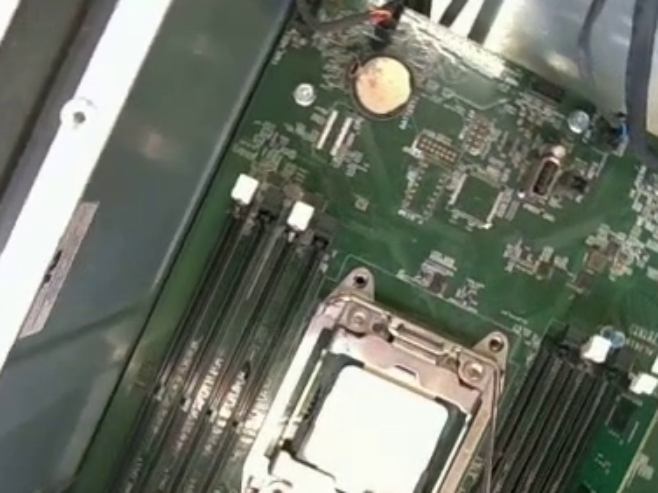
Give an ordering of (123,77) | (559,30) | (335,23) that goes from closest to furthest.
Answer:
(123,77) → (335,23) → (559,30)

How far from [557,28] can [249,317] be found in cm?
16.3

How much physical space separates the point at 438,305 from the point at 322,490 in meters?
0.080

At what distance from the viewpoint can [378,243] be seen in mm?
255

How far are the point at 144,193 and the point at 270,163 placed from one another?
0.078 metres

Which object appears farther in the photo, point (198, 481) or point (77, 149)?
point (198, 481)

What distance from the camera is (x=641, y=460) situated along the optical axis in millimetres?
259

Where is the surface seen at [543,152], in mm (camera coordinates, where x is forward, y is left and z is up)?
(255, -80, 35)

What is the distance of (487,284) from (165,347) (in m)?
0.120

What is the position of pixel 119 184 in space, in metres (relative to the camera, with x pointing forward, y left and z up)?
(0.159, 0.046, 0.014)

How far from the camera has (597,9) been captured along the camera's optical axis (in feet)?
0.874

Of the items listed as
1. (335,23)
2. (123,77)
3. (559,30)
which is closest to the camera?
(123,77)

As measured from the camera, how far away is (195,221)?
0.835 feet

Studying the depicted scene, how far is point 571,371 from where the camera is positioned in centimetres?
25.2

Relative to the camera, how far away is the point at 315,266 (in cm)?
25.0

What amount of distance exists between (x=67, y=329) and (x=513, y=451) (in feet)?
0.548

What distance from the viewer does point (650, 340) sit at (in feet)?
0.844

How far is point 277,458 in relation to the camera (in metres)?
0.250

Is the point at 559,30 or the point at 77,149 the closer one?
the point at 77,149

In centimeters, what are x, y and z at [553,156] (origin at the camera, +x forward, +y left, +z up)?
(24.2, -8.0, 3.2)

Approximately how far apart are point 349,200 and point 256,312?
53 mm

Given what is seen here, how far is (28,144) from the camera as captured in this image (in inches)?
4.10
